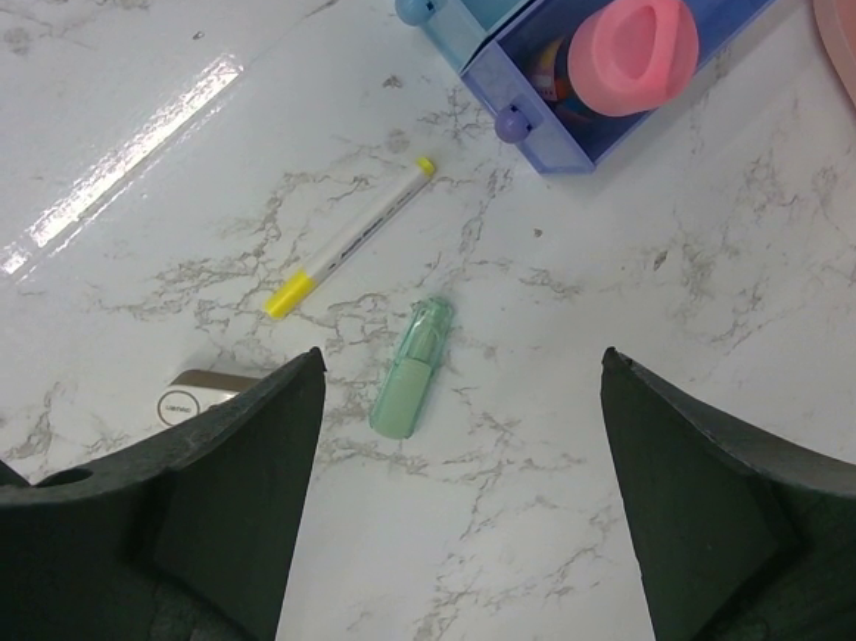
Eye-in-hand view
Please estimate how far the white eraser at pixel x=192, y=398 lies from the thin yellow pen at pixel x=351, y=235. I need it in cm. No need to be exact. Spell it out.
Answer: Twelve centimetres.
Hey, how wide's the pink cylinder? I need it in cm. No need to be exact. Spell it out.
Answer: Five centimetres.
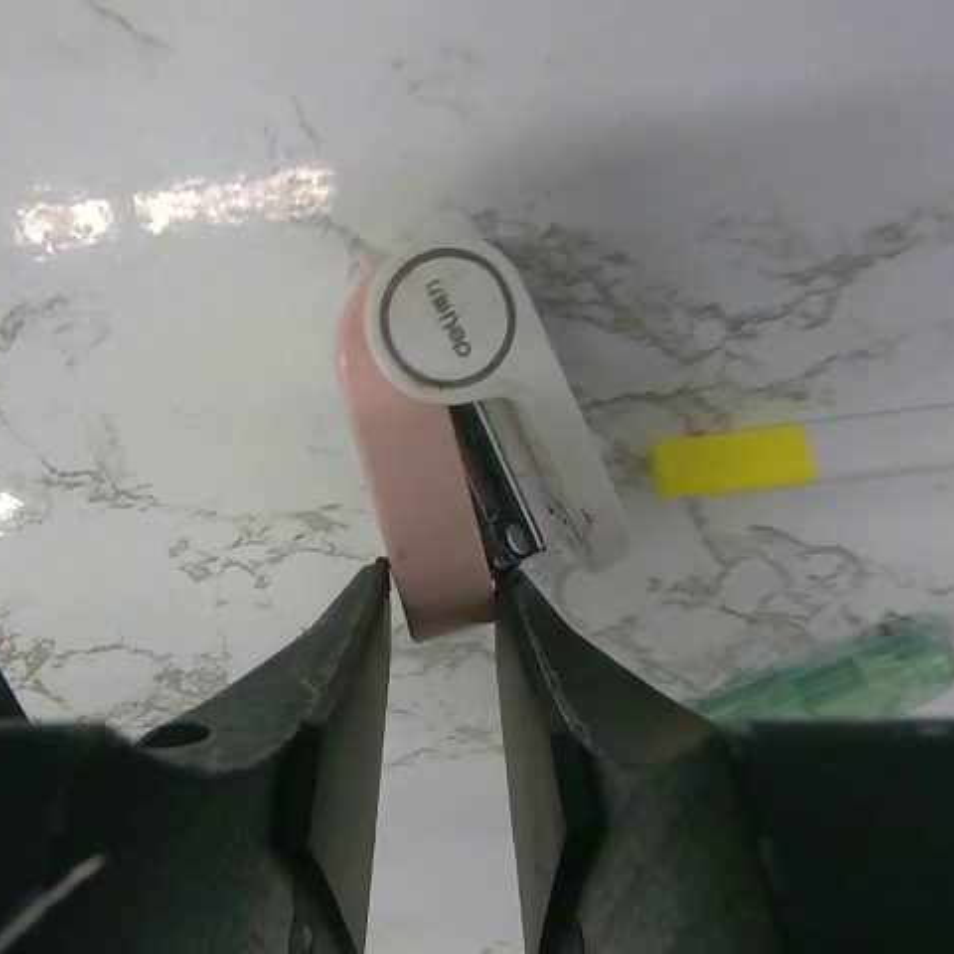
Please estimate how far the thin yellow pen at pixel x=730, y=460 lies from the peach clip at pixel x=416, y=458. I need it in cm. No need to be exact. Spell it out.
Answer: Seven centimetres.
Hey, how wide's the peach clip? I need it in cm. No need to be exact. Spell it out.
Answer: Four centimetres.
